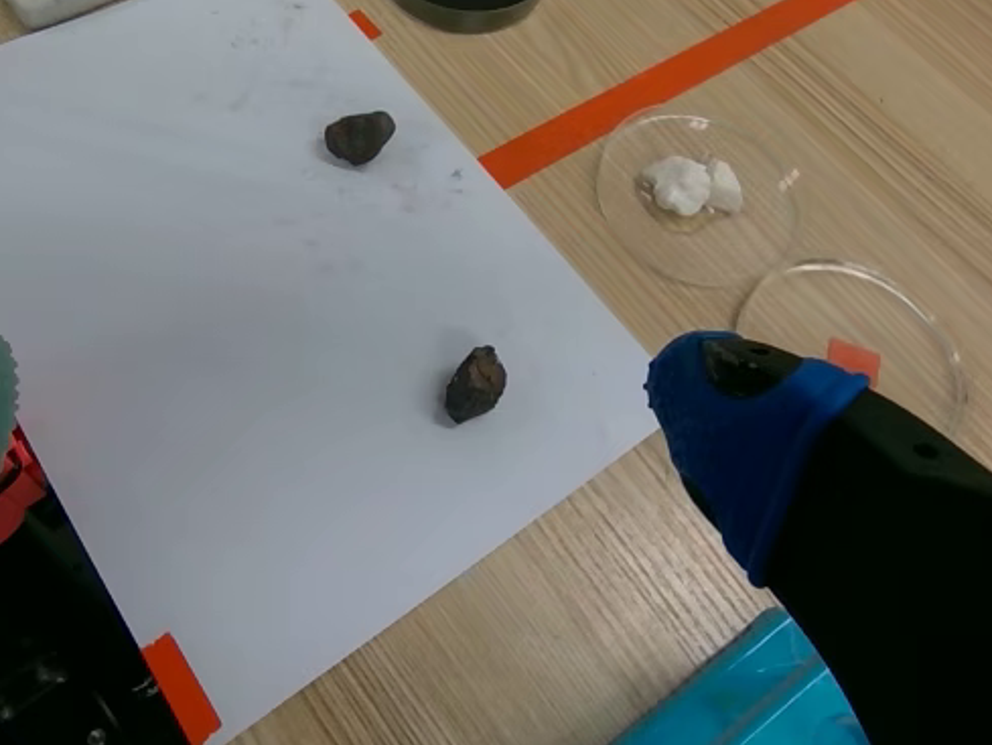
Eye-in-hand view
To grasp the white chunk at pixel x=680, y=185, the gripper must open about 1in.
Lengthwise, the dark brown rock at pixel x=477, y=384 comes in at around 1in.
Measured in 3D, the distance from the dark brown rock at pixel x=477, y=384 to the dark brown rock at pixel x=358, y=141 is 5in.
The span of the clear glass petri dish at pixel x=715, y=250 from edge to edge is 3in.
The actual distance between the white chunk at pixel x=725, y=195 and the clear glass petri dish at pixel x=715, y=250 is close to 1in.
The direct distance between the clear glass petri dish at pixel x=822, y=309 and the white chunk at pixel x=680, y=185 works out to 3in.
